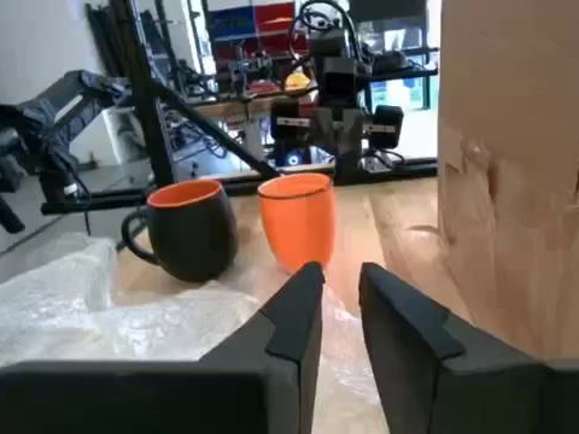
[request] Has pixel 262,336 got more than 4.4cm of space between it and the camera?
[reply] Yes
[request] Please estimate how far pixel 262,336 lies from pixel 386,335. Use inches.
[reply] The distance is about 1.2in.
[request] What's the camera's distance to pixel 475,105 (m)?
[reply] The camera is 0.297m from pixel 475,105.
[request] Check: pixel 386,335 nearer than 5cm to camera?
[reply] No
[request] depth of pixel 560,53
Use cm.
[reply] Roughly 18.1cm.
